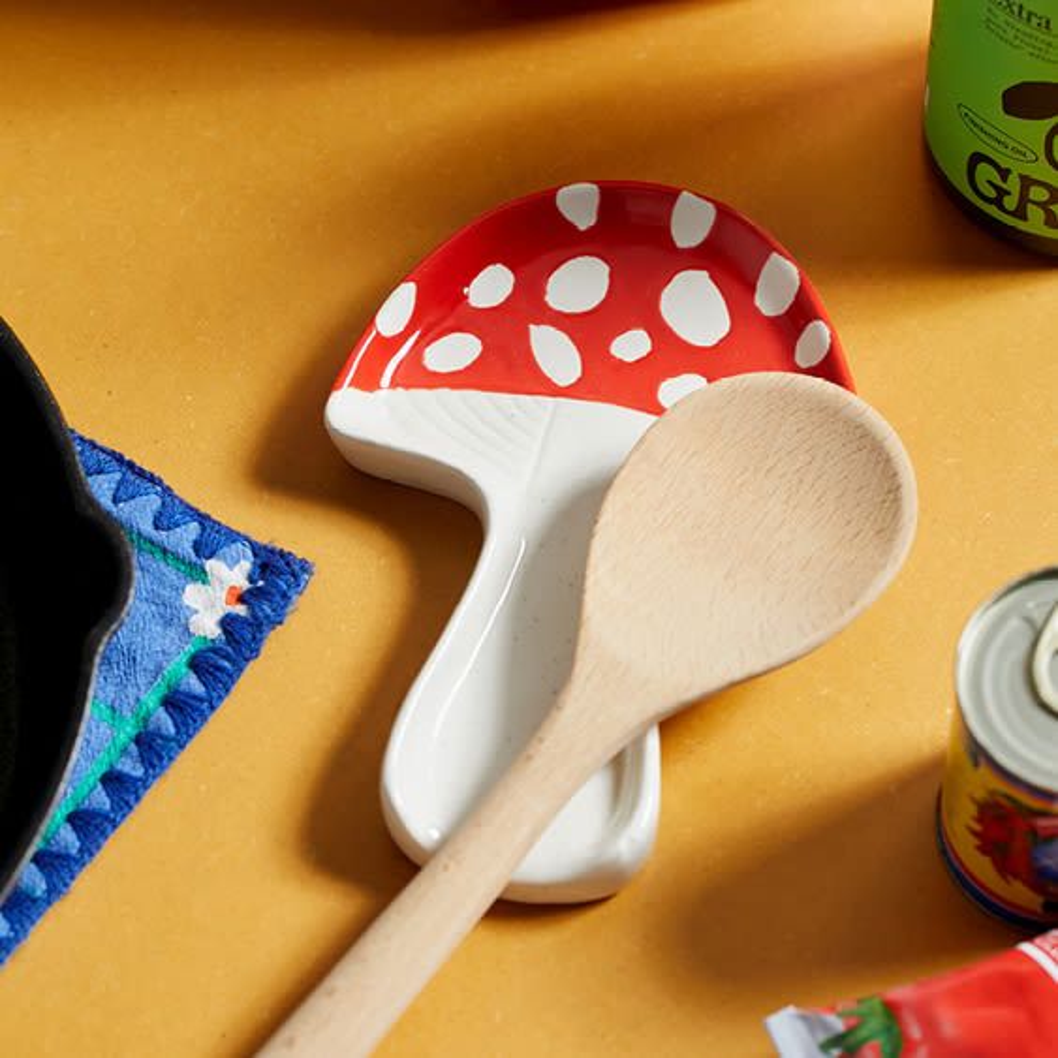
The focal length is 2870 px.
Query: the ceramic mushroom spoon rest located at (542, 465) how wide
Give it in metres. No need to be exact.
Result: ~0.13 m
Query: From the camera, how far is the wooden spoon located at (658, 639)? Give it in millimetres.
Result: ~657 mm
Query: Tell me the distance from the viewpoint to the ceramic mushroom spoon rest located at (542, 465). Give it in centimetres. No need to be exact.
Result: ~71 cm
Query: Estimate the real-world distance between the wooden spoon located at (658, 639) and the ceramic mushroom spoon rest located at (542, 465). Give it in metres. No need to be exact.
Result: ~0.07 m
